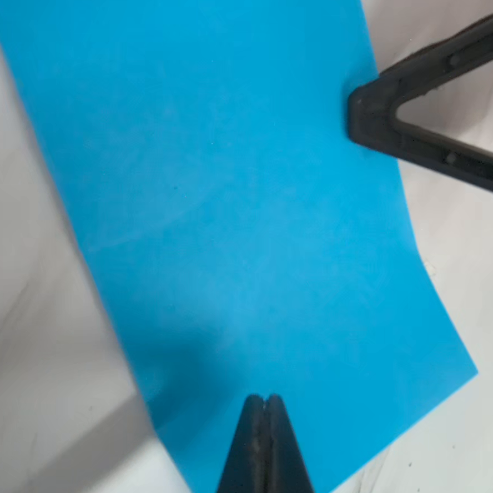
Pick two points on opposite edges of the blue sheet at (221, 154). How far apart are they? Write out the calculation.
Real size: about 8.4 cm
Edge pixels: (67, 213), (343, 108)
Size in the image = sqrt((343 - 67)^2 + (213 - 108)^2) = 295 px
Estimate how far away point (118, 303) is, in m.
0.093
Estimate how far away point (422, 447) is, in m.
0.166
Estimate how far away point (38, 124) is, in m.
0.080
